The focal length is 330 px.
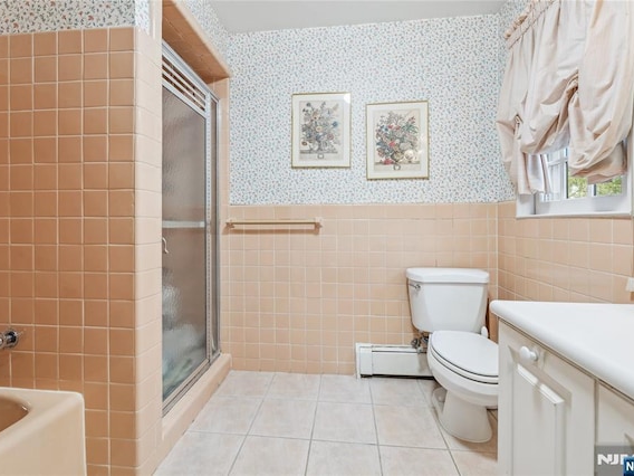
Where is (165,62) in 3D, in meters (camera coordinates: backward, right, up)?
(-1.57, -0.74, 0.85)

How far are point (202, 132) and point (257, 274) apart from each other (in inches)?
39.0

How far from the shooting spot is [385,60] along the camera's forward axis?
2.18 metres

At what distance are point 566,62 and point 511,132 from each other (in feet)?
1.73

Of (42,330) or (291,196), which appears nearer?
(42,330)

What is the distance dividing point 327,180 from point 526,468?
176 centimetres

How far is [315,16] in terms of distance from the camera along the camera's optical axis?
2095 millimetres

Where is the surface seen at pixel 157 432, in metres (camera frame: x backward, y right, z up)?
(-1.36, -0.67, -0.82)

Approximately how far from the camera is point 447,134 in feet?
7.11

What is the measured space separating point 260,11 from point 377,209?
4.76 ft

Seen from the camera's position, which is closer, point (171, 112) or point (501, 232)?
point (171, 112)

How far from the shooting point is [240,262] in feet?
7.44

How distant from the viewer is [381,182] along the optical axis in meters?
2.21

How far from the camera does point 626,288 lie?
3.81ft

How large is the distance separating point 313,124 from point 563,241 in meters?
1.56

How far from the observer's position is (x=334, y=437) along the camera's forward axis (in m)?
1.57

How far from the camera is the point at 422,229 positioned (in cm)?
218

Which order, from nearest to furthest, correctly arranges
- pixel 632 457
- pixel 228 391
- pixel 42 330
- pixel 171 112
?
pixel 632 457, pixel 42 330, pixel 171 112, pixel 228 391

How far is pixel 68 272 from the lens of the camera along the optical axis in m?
1.25

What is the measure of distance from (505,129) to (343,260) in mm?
1227

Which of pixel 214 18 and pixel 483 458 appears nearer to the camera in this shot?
pixel 483 458

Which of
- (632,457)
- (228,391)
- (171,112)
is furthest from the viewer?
(228,391)

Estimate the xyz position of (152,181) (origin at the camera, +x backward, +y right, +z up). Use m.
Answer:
(-1.31, -0.67, 0.23)
